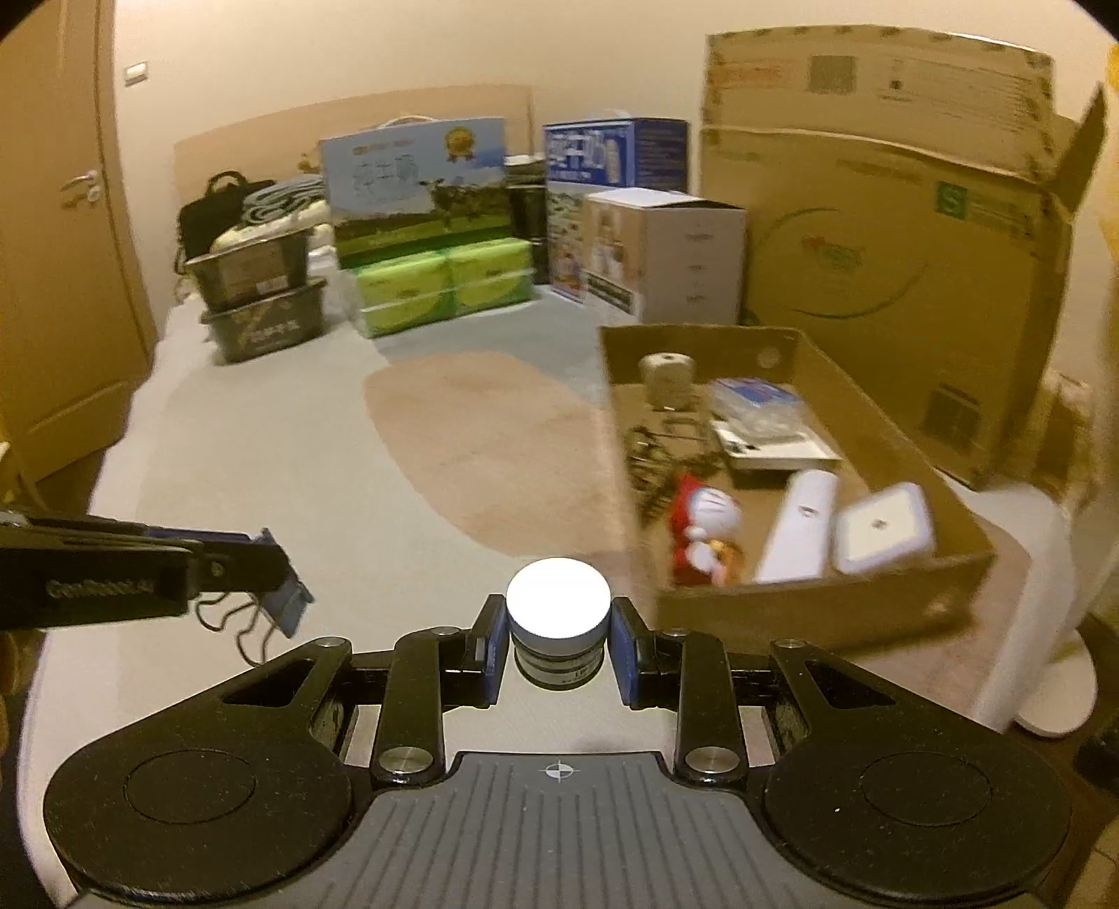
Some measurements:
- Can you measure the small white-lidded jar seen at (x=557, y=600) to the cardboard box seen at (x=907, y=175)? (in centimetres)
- Roughly 44.4 centimetres in a straight line.
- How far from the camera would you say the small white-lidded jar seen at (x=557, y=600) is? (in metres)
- 0.128 metres.
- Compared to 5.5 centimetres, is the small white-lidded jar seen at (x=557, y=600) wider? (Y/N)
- N
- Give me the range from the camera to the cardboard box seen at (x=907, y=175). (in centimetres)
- 30.5 centimetres from the camera.
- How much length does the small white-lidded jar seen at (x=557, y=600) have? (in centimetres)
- About 3.6 centimetres.
